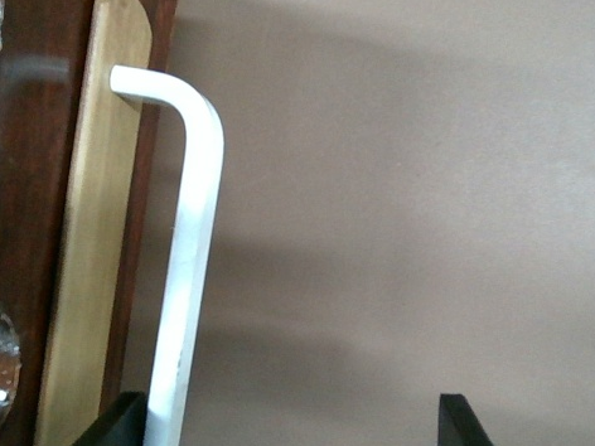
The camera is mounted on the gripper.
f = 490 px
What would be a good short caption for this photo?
Gripper approaching a door handle
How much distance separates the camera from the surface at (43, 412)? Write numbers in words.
fourteen centimetres
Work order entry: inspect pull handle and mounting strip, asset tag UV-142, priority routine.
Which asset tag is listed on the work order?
UV-142
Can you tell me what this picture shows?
A close view of a curved white handle on a pale wooden strip fixed to dark reddish-brown wood, with a plain greyish-brown surface beside it and dark gripper tips at the bottom edge.
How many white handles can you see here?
Just one
